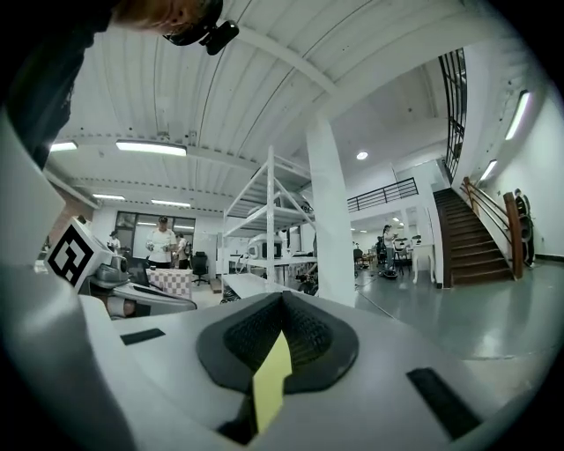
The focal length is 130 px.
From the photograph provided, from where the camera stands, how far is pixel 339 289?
0.926 meters

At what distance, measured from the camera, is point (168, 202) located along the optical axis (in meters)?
3.131

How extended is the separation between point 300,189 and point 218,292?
3272 mm

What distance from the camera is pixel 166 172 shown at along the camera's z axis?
92.50 inches

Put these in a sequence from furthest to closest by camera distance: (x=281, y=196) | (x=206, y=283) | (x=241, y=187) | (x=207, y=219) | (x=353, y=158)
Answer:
(x=353, y=158)
(x=207, y=219)
(x=206, y=283)
(x=241, y=187)
(x=281, y=196)

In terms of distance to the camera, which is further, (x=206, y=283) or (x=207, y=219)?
(x=207, y=219)

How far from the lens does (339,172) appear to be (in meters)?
1.177

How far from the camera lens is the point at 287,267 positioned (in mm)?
4402

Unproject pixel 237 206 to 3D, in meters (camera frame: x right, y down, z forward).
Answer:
(-0.725, -0.303, 2.041)

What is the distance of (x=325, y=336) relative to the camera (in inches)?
2.38

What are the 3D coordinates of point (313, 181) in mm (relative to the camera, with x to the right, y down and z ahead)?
(286, -415, 1212)

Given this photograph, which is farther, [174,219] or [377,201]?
[377,201]

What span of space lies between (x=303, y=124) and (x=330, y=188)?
1.054m

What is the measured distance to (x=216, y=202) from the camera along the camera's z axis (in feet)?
13.596

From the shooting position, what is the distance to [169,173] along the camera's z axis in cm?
240.6

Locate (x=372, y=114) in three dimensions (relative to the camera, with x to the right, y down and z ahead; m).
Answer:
(3.079, -3.827, 3.281)

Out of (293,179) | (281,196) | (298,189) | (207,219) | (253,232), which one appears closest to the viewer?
(281,196)

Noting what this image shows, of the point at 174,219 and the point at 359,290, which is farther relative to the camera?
the point at 174,219

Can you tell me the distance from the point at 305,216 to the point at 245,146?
5.778 ft

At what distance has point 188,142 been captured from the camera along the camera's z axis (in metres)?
1.721

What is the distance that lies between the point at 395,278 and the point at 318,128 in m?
3.355

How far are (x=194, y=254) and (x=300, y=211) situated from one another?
4720 millimetres

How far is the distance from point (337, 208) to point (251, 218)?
2.491 feet
